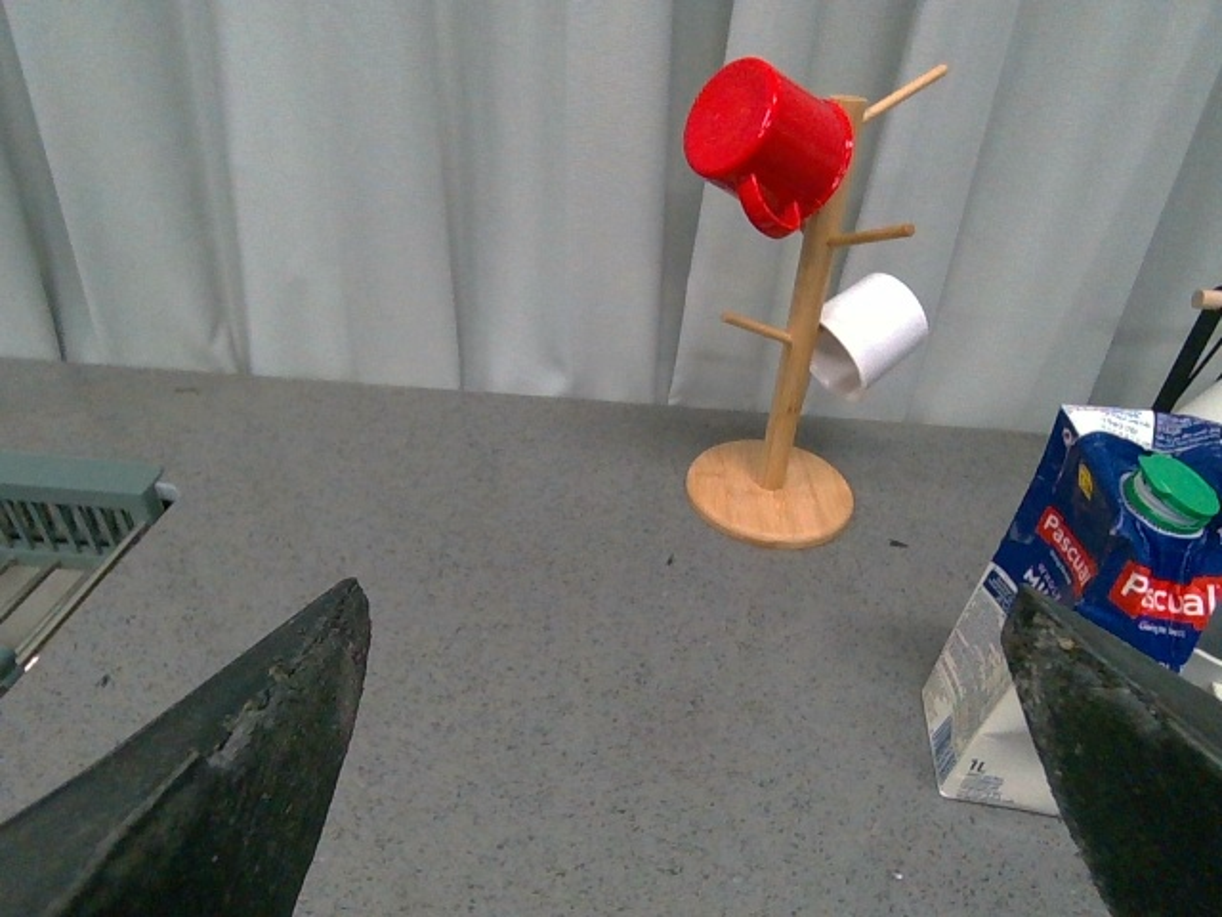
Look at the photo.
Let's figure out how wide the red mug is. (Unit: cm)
6.6cm
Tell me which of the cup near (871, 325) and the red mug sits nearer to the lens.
The red mug
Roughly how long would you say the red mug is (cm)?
9.3cm
